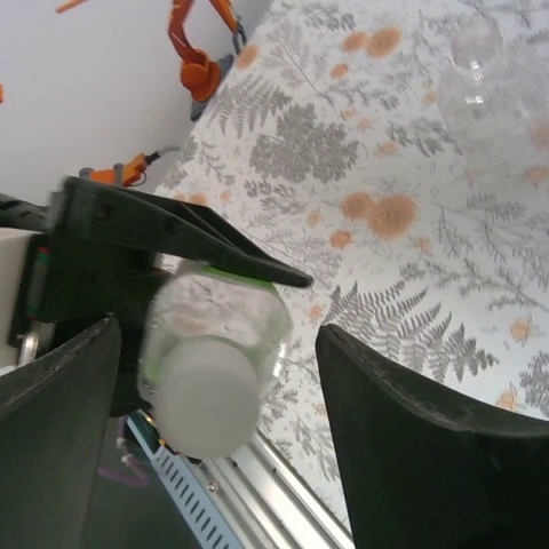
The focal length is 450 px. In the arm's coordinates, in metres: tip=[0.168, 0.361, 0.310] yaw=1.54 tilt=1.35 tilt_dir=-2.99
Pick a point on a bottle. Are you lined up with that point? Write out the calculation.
Bottle: at (217, 332)
Spot straight below the gripper: (232, 336)
Gap right in the image ~ -0.006 m
Gap up in the image ~ 0.003 m
Image right, in the arm's axes = (cos(yaw), sin(yaw)) = (cos(1.54), sin(1.54)) = (0.031, 1.000)
Image up, in the arm's axes = (-sin(yaw), cos(yaw)) = (-1.000, 0.031)
Move = gap right * image right + gap up * image up = -0.006 * (0.031, 1.000) + 0.003 * (-1.000, 0.031) = (-0.003, -0.006) m
New position = tip + move = (0.168, 0.361) + (-0.003, -0.006) = (0.165, 0.355) m
Distance to move = sqrt((-0.003)**2 + (-0.006)**2) = 0.007 m
Lined up (within 0.02 m)? 0.007 < 0.02, so yes
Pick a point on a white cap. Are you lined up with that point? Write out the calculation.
White cap: at (208, 391)
Spot straight below the gripper: (232, 336)
Gap right in the image ~ 0.006 m (as if seen from straight overhead; perspective puts the point's pixel left of the landing spot)
Gap up in the image ~ -0.022 m
Image right, in the arm's axes = (cos(yaw), sin(yaw)) = (cos(1.54), sin(1.54)) = (0.031, 1.000)
Image up, in the arm's axes = (-sin(yaw), cos(yaw)) = (-1.000, 0.031)
Move = gap right * image right + gap up * image up = 0.006 * (0.031, 1.000) + (-0.022) * (-1.000, 0.031) = (0.022, 0.005) m
New position = tip + move = (0.168, 0.361) + (0.022, 0.005) = (0.190, 0.366) m
Distance to move = sqrt(0.022**2 + 0.005**2) = 0.023 m
Lined up (within 0.02 m)? 0.023 >= 0.02, so no
